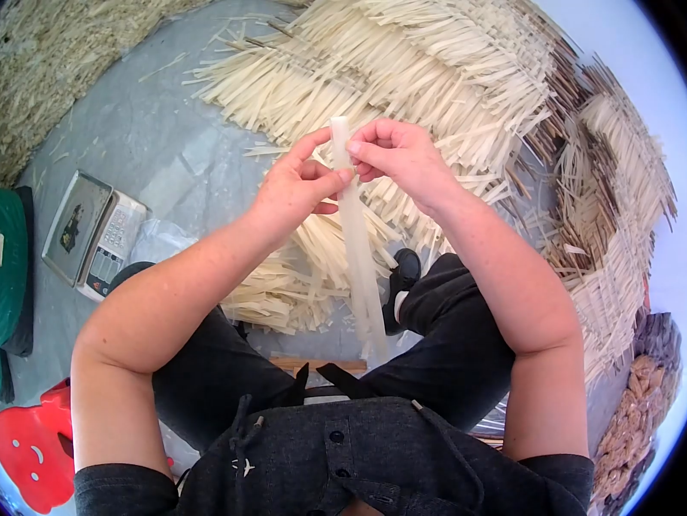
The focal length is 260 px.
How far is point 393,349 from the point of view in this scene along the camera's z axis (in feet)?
2.446

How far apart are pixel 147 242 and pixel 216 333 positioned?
43.7cm

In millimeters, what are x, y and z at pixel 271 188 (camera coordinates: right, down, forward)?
(-67, -65, 234)

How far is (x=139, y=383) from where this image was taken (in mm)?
175

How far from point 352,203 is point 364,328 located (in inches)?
6.15

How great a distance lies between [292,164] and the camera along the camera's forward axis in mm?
249

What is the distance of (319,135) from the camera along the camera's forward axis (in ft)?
0.856

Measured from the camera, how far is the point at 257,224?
226 millimetres

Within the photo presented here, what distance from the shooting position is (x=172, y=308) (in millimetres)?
187

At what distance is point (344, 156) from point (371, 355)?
60.6cm

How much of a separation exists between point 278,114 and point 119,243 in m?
0.633

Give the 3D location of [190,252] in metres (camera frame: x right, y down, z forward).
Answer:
(-0.137, -0.005, 0.209)

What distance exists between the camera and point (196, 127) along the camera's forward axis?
2.315 feet

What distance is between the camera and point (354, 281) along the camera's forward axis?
12.03 inches

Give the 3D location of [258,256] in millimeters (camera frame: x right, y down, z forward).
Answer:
(-79, -1, 240)

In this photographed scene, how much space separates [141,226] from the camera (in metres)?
0.539

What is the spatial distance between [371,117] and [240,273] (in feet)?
2.437

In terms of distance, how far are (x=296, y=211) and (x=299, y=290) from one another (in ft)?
1.499
